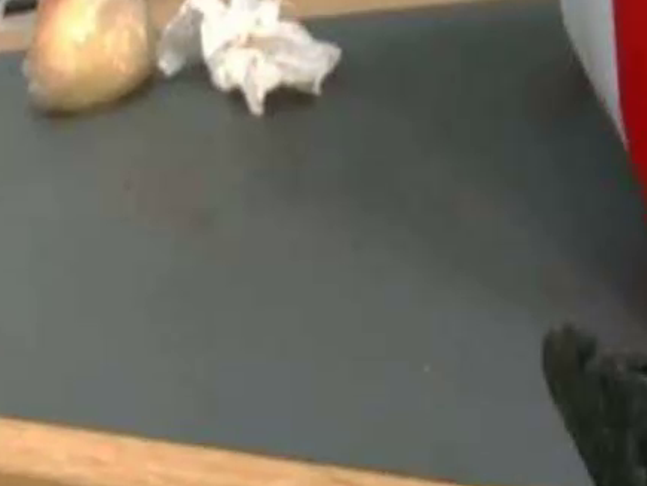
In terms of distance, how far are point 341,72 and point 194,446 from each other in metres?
0.286

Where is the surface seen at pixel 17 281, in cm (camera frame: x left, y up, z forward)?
(14.0, -1.2, 31.4)

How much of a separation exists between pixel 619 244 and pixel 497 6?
28.1 cm

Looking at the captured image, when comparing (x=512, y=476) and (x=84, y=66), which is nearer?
(x=512, y=476)

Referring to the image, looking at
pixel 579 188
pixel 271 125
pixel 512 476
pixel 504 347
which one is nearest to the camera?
pixel 512 476

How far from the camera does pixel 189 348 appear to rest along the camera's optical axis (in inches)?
10.42

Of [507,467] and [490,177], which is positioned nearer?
[507,467]

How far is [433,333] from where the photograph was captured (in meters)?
0.261

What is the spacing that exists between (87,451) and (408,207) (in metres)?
0.168

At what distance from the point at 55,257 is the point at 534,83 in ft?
0.855

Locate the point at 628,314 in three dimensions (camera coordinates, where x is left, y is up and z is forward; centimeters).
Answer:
(-9.4, -1.8, 25.4)

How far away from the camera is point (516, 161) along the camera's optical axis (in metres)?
0.357

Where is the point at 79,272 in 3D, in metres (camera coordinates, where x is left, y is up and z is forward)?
(0.109, -0.009, 0.315)

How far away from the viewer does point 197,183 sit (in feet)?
1.230

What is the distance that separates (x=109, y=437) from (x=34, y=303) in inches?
3.61

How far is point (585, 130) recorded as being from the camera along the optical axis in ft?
1.222

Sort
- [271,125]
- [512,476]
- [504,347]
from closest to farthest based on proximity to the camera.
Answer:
[512,476]
[504,347]
[271,125]

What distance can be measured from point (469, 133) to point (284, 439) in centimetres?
20.1

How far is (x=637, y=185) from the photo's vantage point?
0.325m

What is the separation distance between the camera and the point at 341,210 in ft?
1.107

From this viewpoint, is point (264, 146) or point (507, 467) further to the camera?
point (264, 146)

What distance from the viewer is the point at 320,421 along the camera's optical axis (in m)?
0.228

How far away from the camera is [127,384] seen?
0.251 m
